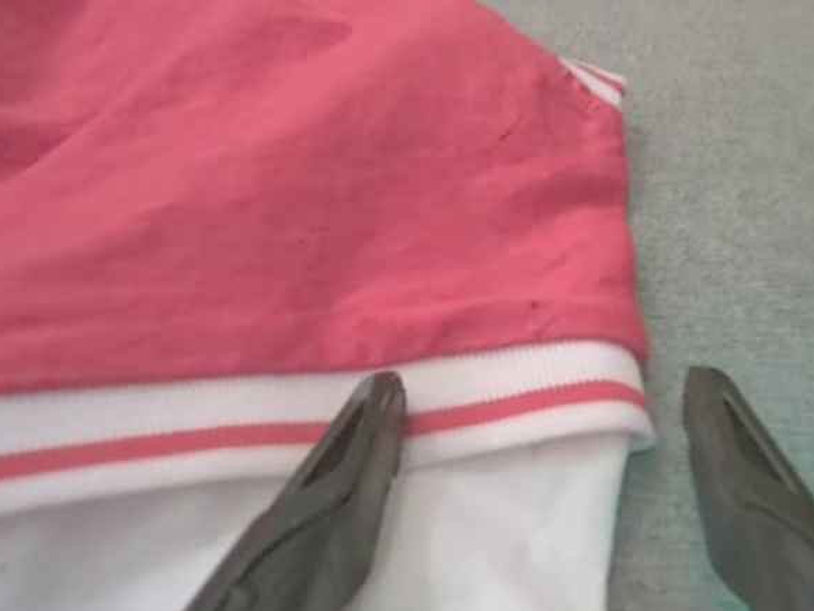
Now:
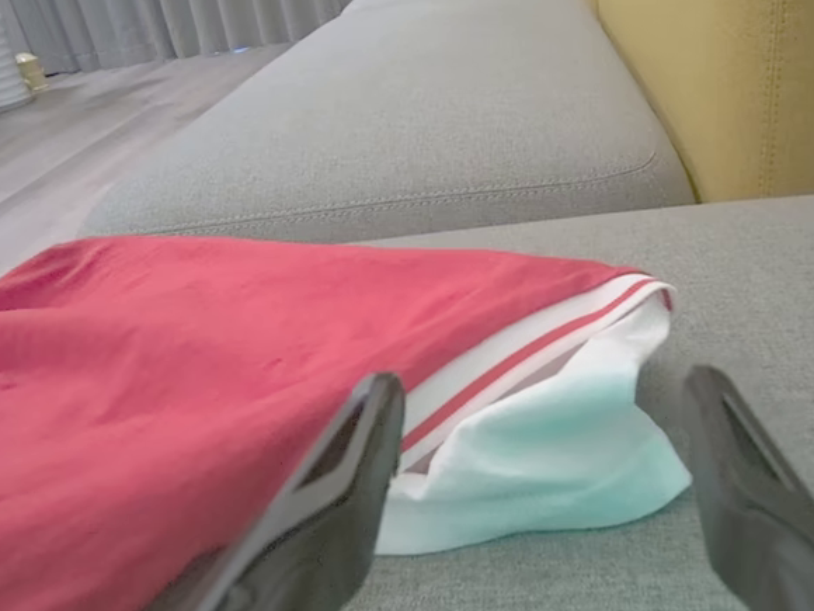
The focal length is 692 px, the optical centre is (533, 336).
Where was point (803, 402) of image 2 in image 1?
out of view
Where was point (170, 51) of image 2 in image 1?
out of view
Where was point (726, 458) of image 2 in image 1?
on the gripper
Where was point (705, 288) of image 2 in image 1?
out of view
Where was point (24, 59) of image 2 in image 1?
out of view
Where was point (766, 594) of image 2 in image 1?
on the gripper
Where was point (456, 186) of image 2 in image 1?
out of view
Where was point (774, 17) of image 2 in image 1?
out of view
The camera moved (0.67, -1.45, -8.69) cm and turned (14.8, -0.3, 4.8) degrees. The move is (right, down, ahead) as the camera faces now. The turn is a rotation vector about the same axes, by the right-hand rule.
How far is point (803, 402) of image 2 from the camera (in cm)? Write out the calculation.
Match in image 1: out of view, so can't triangulate
Depth ≈ 22.7 cm
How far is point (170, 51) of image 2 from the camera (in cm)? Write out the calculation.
Match in image 1: out of view, so can't triangulate
Depth ≈ 349.8 cm
